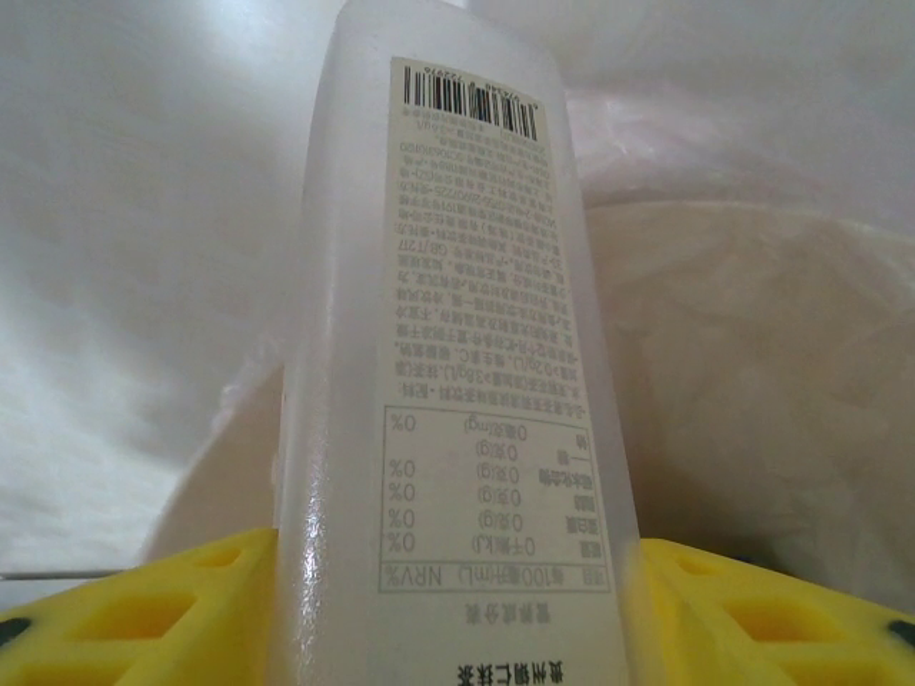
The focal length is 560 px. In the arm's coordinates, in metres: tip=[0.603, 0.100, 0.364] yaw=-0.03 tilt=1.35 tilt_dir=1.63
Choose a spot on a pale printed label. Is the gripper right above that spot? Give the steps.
Pale printed label: pixel (445, 359)
Spot straight below the gripper: (460, 564)
Error right in the image ≈ 0.010 m (measured in the arm's xy plane; from this camera angle, the point appears left of the landing spot)
Error up in the image ≈ 0.011 m
Image right, in the arm's axes = (cos(yaw), sin(yaw)) = (cos(-0.03), sin(-0.03)) = (1.000, -0.030)
Image up, in the arm's axes = (-sin(yaw), cos(yaw)) = (0.030, 1.000)
Move = error right × image right + error up × image up = 0.010 × (1.000, -0.030) + 0.011 × (0.030, 1.000) = (0.010, 0.011) m
Target = tip + move = (0.603, 0.100) + (0.010, 0.011) = (0.613, 0.111) m
Distance to move = √(0.010² + 0.011²) = 0.015 m
Lined up (within 0.02 m)? 0.015 < 0.02, so yes
